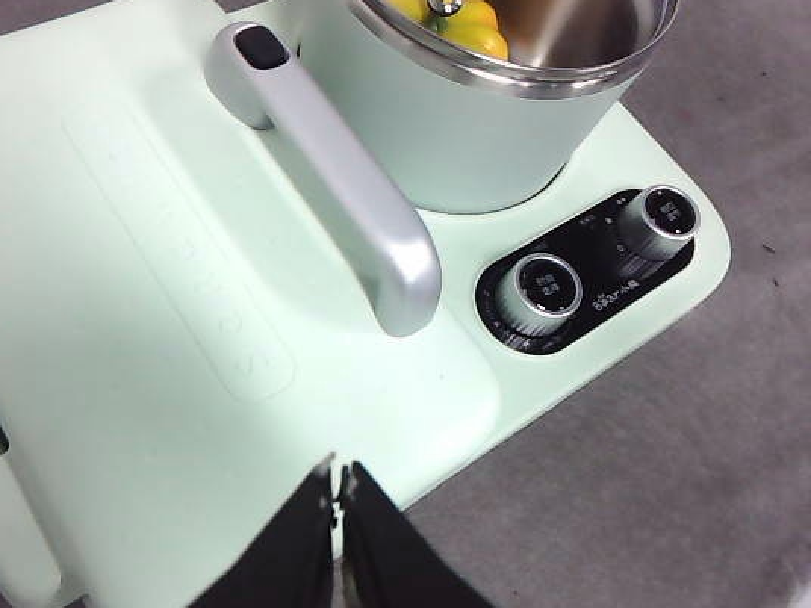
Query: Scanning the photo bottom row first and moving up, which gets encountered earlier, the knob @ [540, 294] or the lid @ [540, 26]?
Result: the knob
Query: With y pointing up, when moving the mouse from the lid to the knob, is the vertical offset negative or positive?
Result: negative
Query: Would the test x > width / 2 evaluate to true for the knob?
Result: yes
